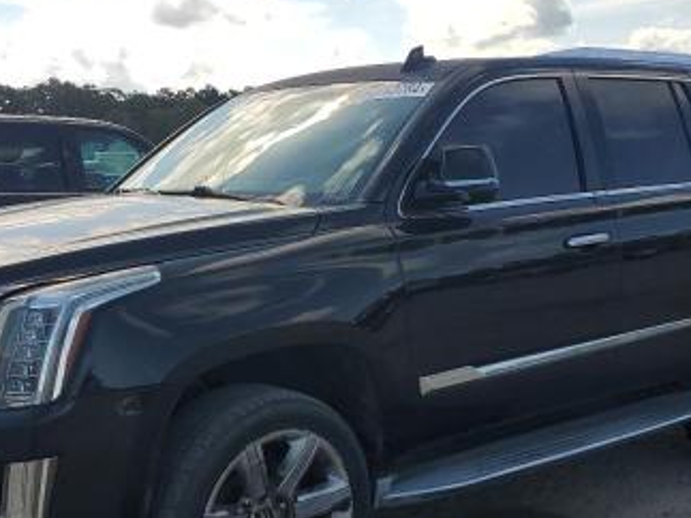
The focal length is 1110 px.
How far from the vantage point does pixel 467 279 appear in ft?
13.9

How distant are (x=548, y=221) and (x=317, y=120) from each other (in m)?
1.05

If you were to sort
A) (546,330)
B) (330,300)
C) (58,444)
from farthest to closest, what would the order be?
(546,330), (330,300), (58,444)

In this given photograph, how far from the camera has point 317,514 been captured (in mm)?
3750

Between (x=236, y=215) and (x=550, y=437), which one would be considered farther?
(x=550, y=437)

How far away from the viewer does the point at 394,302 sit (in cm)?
400

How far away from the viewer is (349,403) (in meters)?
4.01

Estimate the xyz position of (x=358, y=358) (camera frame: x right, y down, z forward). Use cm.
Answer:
(5, 35, 392)

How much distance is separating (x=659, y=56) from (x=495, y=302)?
2088 millimetres

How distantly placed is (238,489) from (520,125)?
2.06 metres

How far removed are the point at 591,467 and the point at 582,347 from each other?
4.13 ft

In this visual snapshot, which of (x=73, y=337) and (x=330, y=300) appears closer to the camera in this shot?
(x=73, y=337)

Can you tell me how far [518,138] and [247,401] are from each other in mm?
1836

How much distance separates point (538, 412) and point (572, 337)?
35cm

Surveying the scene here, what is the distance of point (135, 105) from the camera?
64436mm

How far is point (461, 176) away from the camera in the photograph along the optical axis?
411cm

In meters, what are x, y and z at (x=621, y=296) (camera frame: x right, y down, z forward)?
(1.21, 0.17, 4.93)

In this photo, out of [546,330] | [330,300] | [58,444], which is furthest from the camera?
[546,330]

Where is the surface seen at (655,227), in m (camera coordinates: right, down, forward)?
(1.41, -0.14, 5.12)

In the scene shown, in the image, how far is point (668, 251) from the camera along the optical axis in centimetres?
518

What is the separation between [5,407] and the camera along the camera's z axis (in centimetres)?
316

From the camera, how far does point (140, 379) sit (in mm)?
3265

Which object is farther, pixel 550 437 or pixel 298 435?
pixel 550 437
